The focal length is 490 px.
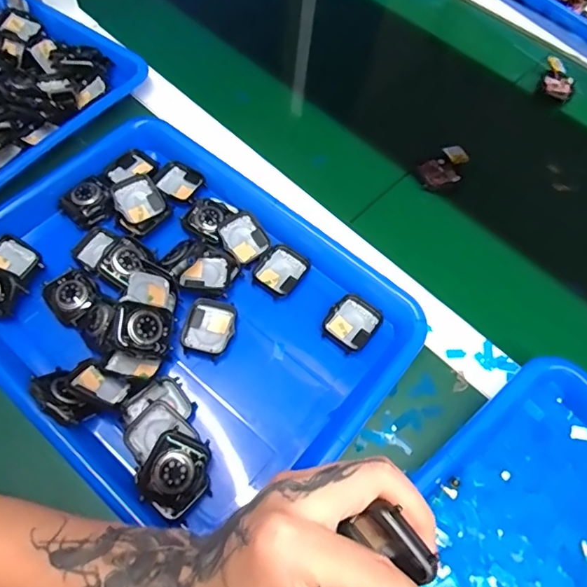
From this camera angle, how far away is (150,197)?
423 millimetres

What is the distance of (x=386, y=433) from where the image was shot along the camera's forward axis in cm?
36.6

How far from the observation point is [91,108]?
0.45 m

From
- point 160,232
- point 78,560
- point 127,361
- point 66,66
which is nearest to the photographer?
point 78,560

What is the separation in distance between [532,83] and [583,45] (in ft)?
0.32

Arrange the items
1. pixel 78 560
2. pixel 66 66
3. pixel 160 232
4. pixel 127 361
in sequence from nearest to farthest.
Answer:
pixel 78 560
pixel 127 361
pixel 160 232
pixel 66 66

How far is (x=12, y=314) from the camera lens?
1.227 feet

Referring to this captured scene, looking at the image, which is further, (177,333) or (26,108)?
(26,108)

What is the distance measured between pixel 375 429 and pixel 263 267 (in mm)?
155

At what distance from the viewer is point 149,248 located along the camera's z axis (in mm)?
406

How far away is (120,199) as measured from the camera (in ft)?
1.35

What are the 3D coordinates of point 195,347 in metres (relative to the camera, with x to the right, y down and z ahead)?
(-0.075, 0.041, 0.370)

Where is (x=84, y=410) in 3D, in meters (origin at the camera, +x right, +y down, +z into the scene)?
(-0.146, 0.081, 0.338)

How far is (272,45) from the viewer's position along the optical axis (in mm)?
869

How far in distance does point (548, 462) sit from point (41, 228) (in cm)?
44.4

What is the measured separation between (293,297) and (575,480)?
24.1 cm

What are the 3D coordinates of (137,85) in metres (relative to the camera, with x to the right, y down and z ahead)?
(-0.160, -0.213, 0.484)

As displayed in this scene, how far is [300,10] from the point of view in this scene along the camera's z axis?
0.83 m

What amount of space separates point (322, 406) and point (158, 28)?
641mm

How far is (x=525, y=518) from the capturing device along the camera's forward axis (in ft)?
1.11

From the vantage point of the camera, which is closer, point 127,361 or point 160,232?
point 127,361

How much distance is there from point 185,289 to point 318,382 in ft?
0.42
